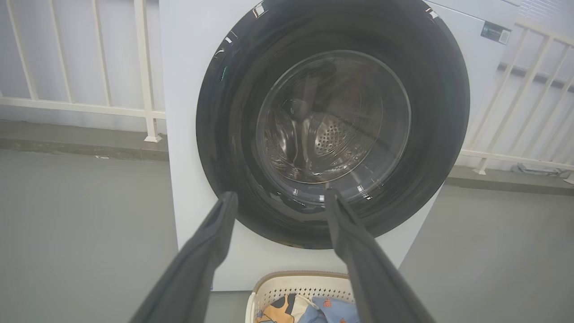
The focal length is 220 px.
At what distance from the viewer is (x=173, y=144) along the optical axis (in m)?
0.365

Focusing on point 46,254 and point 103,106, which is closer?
point 46,254

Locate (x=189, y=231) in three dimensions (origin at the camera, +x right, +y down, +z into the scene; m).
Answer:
(-0.196, 0.154, 0.448)

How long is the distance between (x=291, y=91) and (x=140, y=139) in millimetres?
1023

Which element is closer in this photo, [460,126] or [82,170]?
[460,126]

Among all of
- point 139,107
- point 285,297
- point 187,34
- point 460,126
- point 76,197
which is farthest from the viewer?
point 139,107

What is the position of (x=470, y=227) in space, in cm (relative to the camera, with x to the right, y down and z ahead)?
(82.7, 32.0, 96.1)

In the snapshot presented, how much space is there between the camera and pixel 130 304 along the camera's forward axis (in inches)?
19.54

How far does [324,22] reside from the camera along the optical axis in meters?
0.300

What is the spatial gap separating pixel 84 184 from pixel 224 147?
0.860 m

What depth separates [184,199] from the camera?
413mm

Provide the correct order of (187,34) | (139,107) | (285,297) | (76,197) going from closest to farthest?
(187,34)
(285,297)
(76,197)
(139,107)

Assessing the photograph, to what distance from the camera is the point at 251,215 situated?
418mm

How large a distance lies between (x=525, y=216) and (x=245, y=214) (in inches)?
58.19

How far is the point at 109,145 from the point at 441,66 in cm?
127.3

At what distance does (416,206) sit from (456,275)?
509 mm

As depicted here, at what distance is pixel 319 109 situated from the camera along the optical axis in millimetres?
414

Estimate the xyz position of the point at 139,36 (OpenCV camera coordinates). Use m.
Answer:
(-0.578, -0.472, 0.856)

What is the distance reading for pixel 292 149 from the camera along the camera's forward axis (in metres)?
0.447

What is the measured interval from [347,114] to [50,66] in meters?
1.210

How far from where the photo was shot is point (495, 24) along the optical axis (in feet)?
1.150

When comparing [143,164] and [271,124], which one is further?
[143,164]

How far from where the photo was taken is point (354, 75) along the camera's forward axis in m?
0.374
